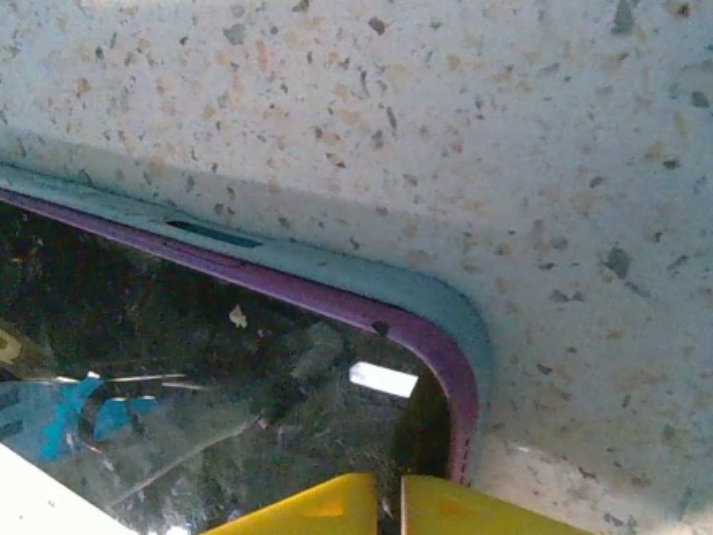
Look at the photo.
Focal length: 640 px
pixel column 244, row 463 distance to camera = 12 cm
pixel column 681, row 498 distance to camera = 9 cm
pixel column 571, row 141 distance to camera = 8 cm
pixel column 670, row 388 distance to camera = 9 cm
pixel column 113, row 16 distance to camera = 12 cm
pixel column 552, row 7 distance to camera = 8 cm
